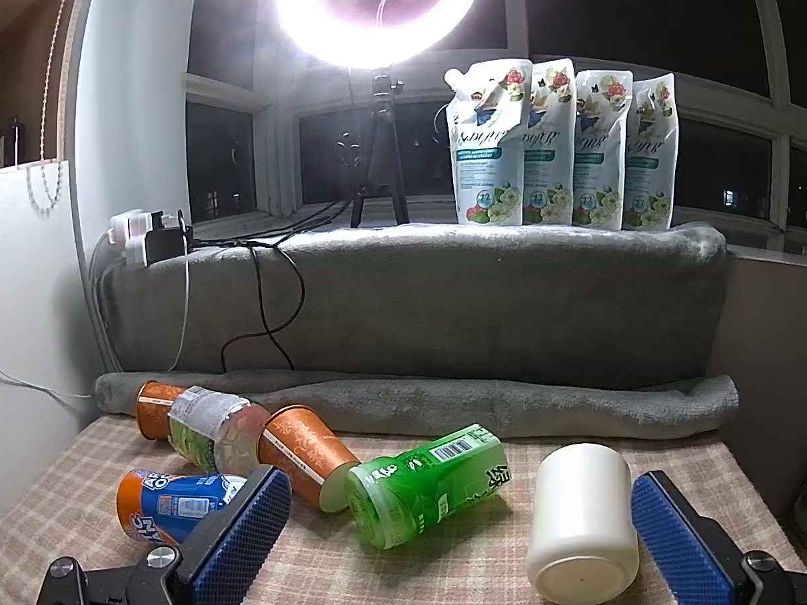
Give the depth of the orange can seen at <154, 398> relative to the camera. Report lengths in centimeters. About 37 cm
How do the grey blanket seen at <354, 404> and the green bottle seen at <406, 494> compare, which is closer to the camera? The green bottle
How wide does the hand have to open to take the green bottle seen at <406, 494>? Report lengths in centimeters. About 6 cm
